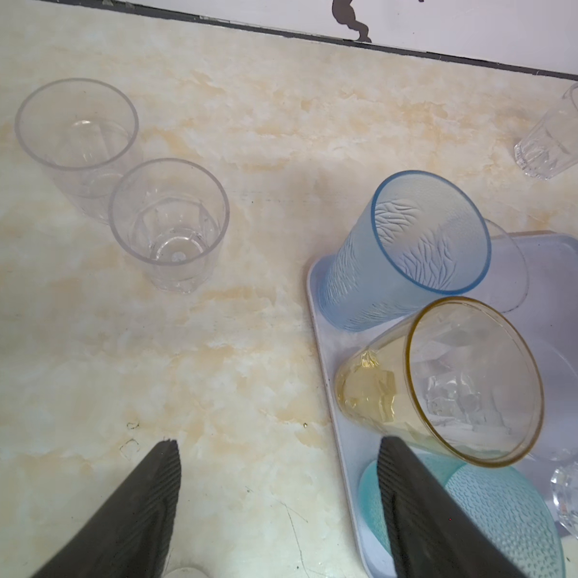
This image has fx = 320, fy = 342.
Does the tray near (568,314) appear on the left or right relative to the tool tip? Answer in JSON.
=> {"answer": "right"}
How far forward is the tray near (568,314), measured from the fingertips along where the gripper points, in cm? Answer in JSON.
=> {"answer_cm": 25.3}
Is the short tumbler near (166,237) leftward or rightward of the gripper? Answer in JSON.
=> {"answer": "left"}
Determine the axial distance between the fingertips and the short tumbler near (166,237). Give it in cm. Answer in JSON.
=> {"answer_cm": 23.5}
